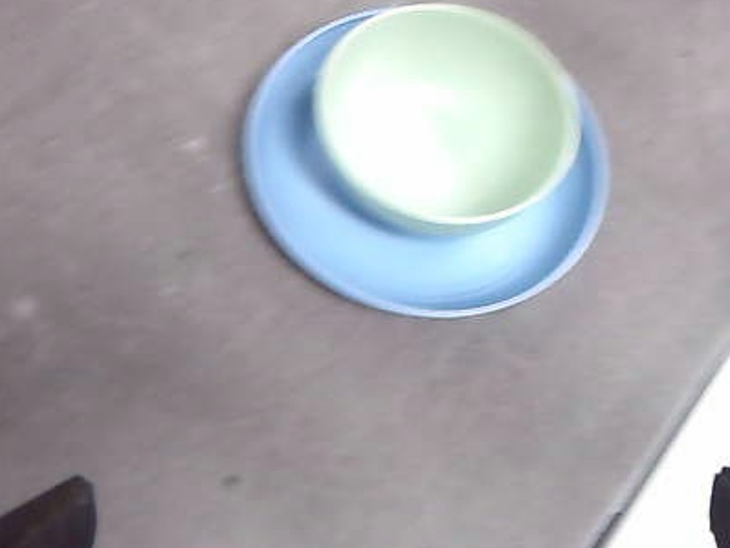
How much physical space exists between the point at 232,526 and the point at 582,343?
0.21m

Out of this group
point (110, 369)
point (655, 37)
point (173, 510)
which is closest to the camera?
point (173, 510)

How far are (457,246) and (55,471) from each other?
23.3 centimetres

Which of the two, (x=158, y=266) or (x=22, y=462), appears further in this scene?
(x=158, y=266)

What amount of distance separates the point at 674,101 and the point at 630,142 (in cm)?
4.7

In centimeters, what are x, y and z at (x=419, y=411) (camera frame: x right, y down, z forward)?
(2.8, 7.0, 42.2)

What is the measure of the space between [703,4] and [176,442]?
0.45 meters

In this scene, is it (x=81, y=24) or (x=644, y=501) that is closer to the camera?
(x=644, y=501)

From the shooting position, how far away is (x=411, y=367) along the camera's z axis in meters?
0.43

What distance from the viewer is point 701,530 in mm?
412

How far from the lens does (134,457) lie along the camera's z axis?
398mm

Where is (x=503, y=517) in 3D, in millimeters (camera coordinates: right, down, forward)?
(68, 120, 403)

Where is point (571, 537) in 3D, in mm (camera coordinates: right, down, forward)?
(101, 130, 402)

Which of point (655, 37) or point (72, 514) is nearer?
point (72, 514)

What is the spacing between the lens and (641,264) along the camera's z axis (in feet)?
1.55

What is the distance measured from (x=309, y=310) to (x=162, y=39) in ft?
0.64

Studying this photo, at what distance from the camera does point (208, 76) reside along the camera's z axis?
49.8cm

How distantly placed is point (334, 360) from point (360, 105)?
0.509ft

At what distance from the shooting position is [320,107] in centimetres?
44.2

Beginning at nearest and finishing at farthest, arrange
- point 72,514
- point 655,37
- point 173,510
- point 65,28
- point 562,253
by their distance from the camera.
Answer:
point 72,514
point 173,510
point 562,253
point 65,28
point 655,37

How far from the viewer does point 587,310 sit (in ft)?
1.50

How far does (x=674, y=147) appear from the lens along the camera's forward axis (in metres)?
0.51

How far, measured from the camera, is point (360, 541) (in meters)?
0.39
